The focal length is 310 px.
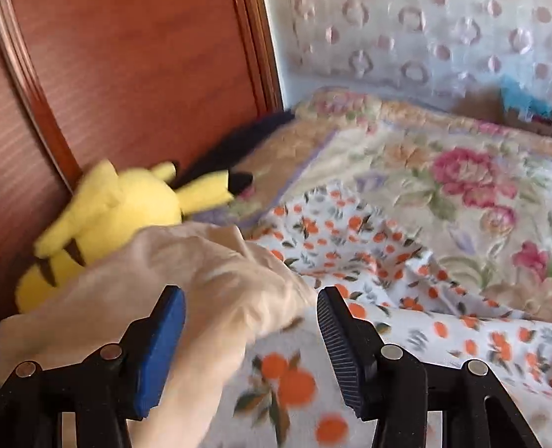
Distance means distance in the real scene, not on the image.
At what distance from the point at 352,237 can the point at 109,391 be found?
458 mm

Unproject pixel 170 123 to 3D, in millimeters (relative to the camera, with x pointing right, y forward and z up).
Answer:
(-259, 708, 250)

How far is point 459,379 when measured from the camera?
0.223 ft

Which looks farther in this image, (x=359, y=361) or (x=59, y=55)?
(x=59, y=55)

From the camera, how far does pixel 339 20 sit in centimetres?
140.6

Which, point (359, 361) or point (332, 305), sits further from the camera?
point (332, 305)

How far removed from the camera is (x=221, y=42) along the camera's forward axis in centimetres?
76.8

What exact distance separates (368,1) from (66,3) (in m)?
1.451

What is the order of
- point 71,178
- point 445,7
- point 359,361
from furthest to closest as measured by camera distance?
point 445,7 → point 71,178 → point 359,361

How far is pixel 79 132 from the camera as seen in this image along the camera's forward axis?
510 millimetres

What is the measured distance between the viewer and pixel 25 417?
4.3 centimetres

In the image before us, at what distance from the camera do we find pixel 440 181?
0.597 metres

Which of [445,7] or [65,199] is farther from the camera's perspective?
[445,7]

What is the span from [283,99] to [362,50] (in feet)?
2.165

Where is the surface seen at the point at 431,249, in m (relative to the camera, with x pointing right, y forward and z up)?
(0.254, 0.456, -0.042)

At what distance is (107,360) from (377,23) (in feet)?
5.760

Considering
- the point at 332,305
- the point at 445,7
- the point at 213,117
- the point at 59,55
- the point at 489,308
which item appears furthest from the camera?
the point at 445,7

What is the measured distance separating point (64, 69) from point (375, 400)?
66.0 centimetres

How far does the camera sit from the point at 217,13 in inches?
28.07

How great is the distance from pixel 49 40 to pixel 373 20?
1.512 metres

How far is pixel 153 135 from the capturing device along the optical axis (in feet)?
2.215

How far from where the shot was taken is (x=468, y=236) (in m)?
0.469

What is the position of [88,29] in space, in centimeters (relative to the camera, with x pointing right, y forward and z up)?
(-36.8, 44.2, 39.2)
